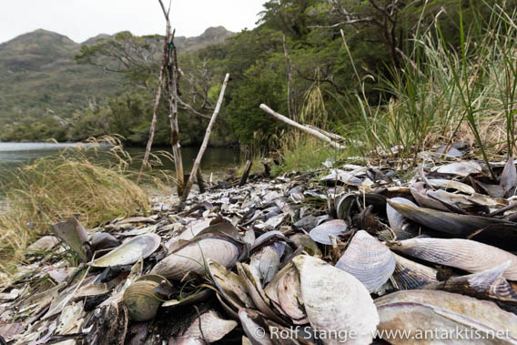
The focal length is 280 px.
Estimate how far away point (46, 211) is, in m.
1.350
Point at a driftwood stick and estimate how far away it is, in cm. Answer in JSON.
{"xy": [175, 116], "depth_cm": 185.0}
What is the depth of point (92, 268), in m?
0.663
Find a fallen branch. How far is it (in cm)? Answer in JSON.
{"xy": [205, 142], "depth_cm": 203.8}
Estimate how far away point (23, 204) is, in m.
1.402
